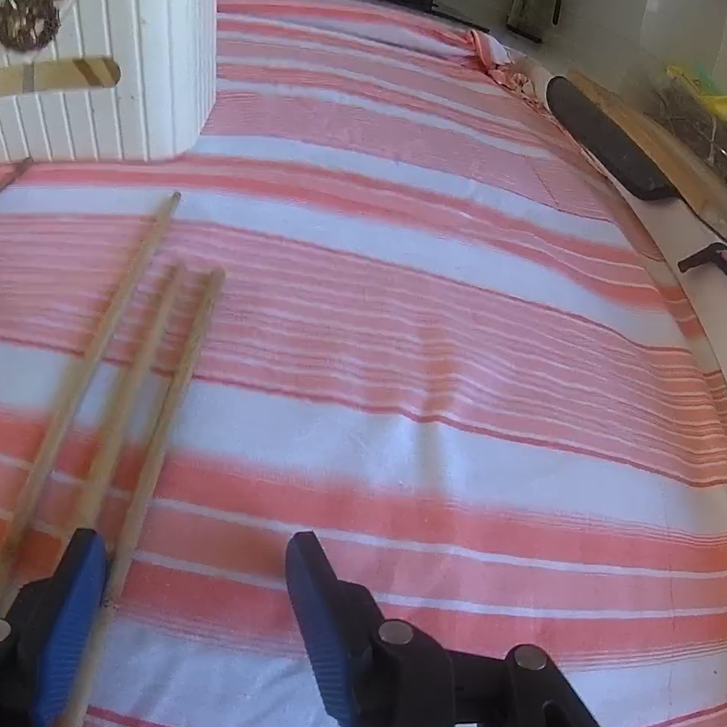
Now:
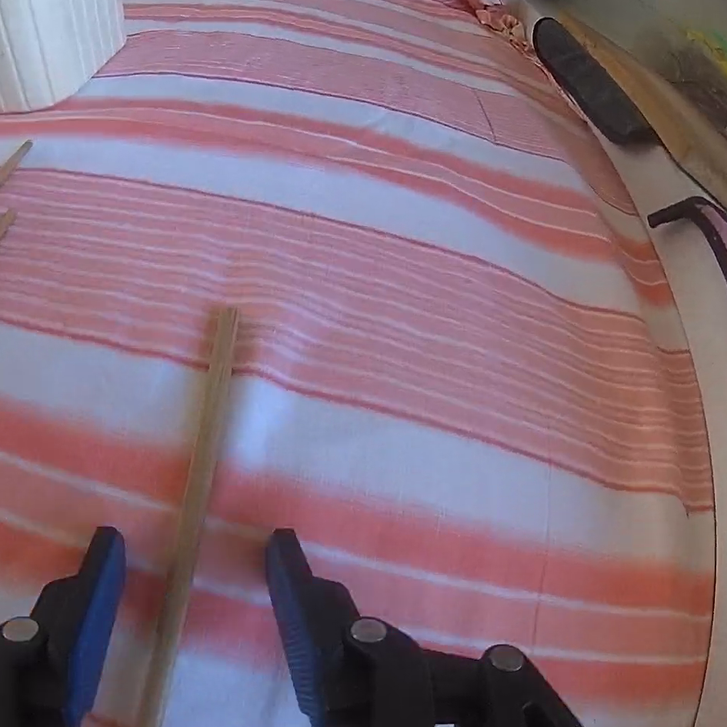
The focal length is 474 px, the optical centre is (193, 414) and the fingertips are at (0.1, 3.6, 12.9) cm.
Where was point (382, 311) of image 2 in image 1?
[535, 366]
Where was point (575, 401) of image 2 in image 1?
[660, 424]
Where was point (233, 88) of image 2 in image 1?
[349, 156]
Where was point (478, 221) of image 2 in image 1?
[574, 285]
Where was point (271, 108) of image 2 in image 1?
[390, 178]
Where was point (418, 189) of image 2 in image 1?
[529, 258]
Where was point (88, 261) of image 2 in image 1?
[298, 323]
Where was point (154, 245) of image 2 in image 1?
[352, 308]
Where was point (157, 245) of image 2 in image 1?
[355, 308]
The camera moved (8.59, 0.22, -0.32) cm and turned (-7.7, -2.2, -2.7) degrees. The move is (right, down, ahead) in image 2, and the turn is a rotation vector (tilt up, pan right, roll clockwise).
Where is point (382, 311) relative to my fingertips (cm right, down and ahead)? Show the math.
Match in image 1: (535, 366)
Lens distortion: too large to triangulate
Depth: about 15.3 cm
Right of the camera: about 6.6 cm
Down from the camera: about -3.6 cm
Offset = (right, down, depth) - fingertips = (6.6, -3.6, 15.3) - (0.1, 3.6, 12.9) = (6.5, -7.2, 2.4) cm
Would the fingertips close on that exact spot? no
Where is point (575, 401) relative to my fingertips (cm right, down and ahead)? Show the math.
Match in image 1: (660, 424)
Lens distortion: too large to triangulate
Depth: about 13.5 cm
Right of the camera: about 14.4 cm
Down from the camera: about -0.5 cm
Offset = (right, down, depth) - fingertips = (14.4, -0.5, 13.5) - (0.1, 3.6, 12.9) = (14.3, -4.1, 0.6) cm
Would the fingertips close on that exact spot? no
